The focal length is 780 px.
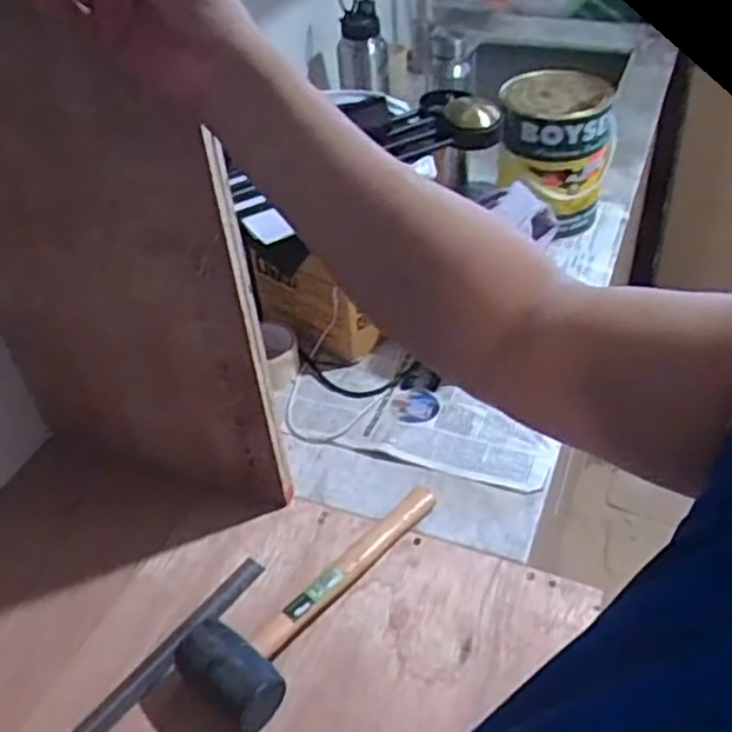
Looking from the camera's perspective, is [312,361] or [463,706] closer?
[463,706]

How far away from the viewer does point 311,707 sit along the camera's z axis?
69.4cm

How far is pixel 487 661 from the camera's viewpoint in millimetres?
720

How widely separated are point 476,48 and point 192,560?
1412mm

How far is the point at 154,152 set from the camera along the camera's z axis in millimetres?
566

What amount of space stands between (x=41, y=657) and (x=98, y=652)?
0.052 meters

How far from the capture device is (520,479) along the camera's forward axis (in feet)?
2.845

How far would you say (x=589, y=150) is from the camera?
3.622ft

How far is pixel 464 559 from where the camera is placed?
2.602 feet

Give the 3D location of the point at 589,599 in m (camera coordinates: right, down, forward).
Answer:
(0.215, 0.226, 0.750)

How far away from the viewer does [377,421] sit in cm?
93.8

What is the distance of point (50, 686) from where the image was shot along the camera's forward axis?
729mm

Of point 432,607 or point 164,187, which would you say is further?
point 432,607

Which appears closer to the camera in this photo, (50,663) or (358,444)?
(50,663)

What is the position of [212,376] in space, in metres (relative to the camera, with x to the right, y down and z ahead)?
(-0.154, 0.010, 0.776)

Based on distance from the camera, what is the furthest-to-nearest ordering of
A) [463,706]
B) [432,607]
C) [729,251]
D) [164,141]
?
1. [729,251]
2. [432,607]
3. [463,706]
4. [164,141]

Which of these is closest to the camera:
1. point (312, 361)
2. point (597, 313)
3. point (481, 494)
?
point (597, 313)

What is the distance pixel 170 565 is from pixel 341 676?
22.5 centimetres

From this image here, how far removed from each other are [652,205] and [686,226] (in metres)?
0.106

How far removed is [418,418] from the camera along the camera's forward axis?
0.937 meters

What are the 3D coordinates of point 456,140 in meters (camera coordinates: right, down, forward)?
(0.108, -0.272, 0.935)

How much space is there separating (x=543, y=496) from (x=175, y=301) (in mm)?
441

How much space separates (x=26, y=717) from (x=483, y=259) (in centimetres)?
59.2
